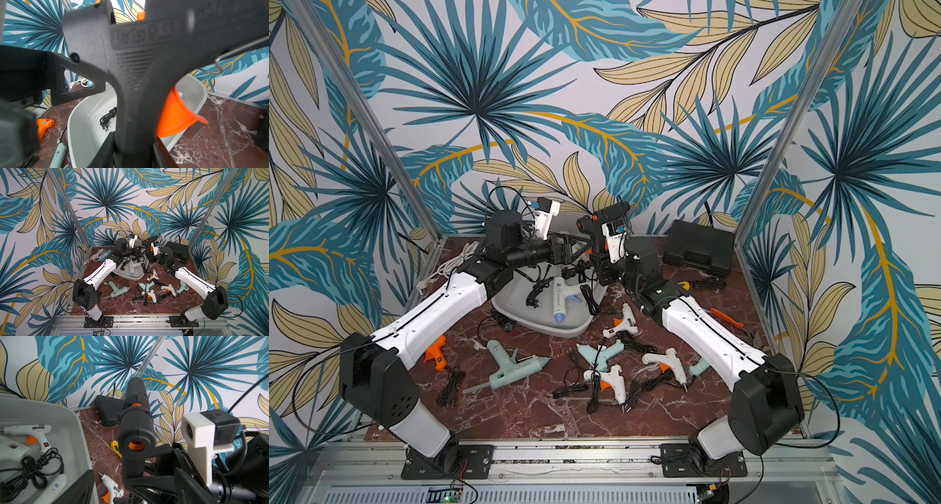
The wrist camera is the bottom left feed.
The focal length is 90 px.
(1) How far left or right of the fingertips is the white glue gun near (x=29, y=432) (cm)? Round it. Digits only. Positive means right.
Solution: -34
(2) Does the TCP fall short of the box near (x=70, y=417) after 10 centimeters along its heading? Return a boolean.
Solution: True
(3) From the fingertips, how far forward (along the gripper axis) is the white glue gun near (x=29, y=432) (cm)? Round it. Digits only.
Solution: 19
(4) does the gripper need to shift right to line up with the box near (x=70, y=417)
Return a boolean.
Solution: False
